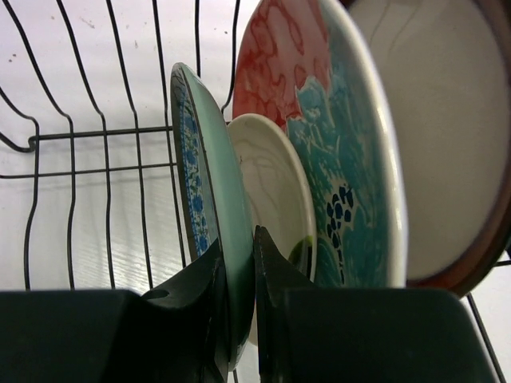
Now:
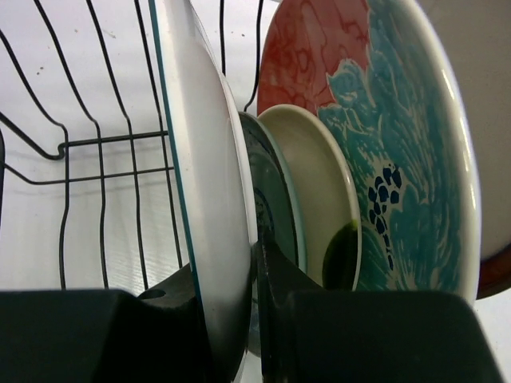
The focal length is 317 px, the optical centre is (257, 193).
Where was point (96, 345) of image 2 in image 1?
on the gripper
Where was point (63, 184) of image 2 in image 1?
[32, 179]
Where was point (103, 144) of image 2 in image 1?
[75, 139]
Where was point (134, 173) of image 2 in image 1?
[106, 170]
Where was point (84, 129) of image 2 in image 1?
[56, 123]
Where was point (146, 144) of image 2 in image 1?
[120, 140]
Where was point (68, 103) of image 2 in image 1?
[41, 94]
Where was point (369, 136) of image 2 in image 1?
[328, 154]
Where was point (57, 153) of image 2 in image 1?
[27, 146]
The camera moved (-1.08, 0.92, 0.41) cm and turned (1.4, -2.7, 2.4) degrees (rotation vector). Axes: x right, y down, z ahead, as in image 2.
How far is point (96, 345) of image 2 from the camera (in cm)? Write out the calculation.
Same point in image 1: it moves with the camera, so can't triangulate
Depth by eye: about 3.1 cm
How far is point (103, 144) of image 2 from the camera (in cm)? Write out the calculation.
Same point in image 1: (75, 139)
Lens distortion: small
Corrected for the turn = (75, 139) rotated by (-1.4, 2.7, -2.4) degrees = (93, 155)
Shift in y = 155 - 144 = 11 px
Pixels from centre = 155 - 193 = -38 px
Depth = (focal length * move down - pixels from centre * move ahead) / shift = (317 * 0.92 - (-38) * 0.41) / 11 = (291.64 - (-15.58)) / 11 = 307.22 / 11 = 27.9 cm
